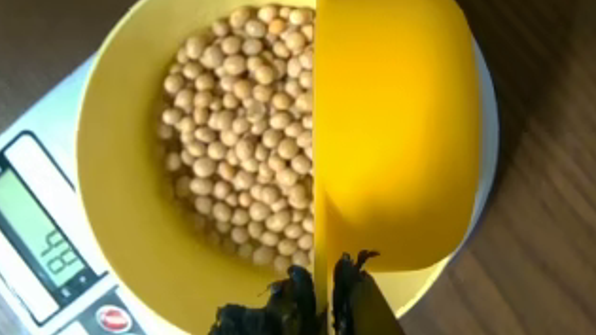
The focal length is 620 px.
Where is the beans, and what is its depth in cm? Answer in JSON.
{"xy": [227, 137], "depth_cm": 21.2}
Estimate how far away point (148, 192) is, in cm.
21.0
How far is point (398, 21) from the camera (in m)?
0.111
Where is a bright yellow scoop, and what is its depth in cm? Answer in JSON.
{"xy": [392, 118], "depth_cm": 10.6}
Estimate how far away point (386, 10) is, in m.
0.113
